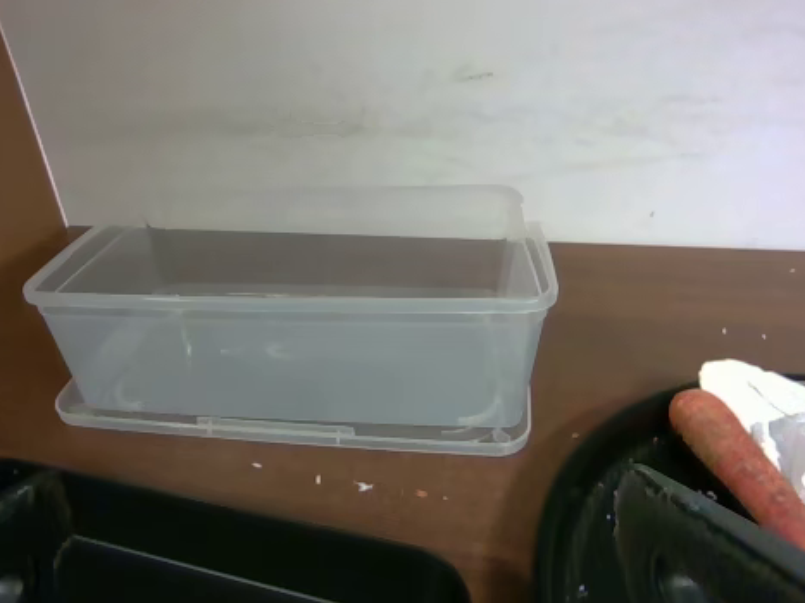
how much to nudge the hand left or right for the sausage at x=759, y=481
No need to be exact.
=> 8 in right, more or less.
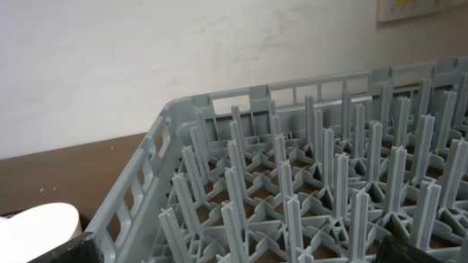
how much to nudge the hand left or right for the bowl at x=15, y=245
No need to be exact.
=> 11 in left, more or less.
